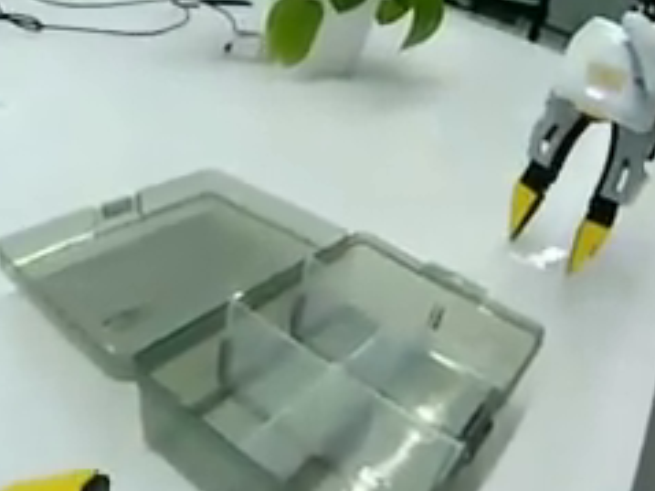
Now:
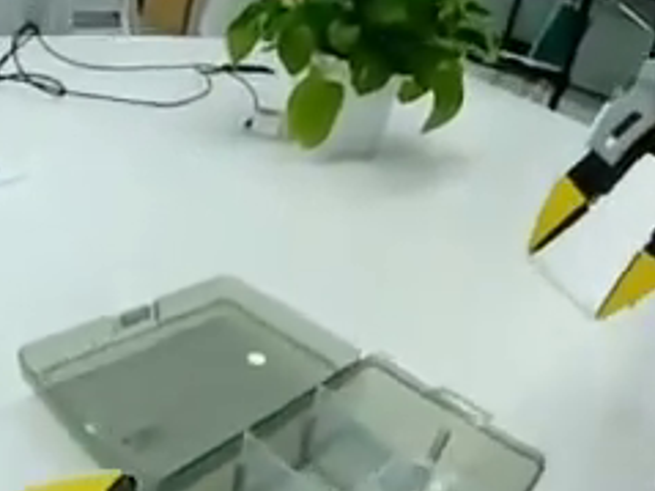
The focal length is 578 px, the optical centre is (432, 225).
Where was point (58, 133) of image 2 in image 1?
[37, 63]
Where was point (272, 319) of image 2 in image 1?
[258, 208]
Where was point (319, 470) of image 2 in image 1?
[309, 346]
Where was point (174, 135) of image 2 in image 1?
[153, 60]
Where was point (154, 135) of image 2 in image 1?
[134, 60]
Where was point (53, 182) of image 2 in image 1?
[34, 104]
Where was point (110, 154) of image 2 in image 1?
[91, 78]
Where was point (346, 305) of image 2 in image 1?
[332, 203]
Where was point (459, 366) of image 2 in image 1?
[448, 258]
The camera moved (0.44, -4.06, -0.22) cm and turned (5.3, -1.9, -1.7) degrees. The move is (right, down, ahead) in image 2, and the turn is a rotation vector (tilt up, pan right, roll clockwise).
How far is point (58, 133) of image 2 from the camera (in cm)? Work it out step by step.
In image 1: (37, 63)
Lens distortion: too large to triangulate
Depth: about 54.1 cm
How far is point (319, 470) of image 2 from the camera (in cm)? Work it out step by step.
In image 1: (309, 346)
Lens distortion: too large to triangulate
Depth: about 28.2 cm
